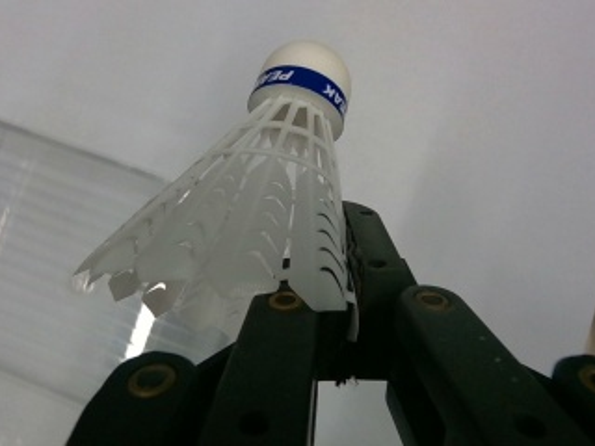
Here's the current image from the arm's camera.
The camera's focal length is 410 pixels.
Looking through the camera, the spot at (x=586, y=192) is about 256 mm away.
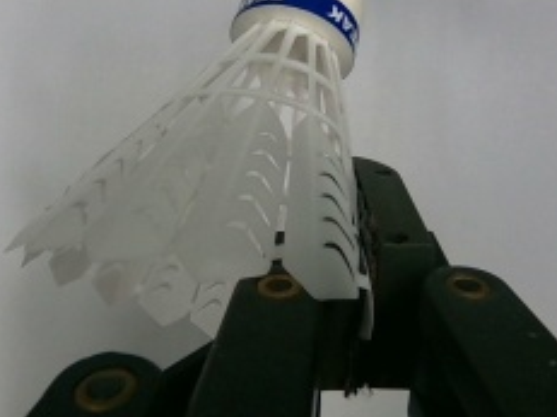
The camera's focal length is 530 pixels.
Looking through the camera, the spot at (x=61, y=47) is about 213 mm away.
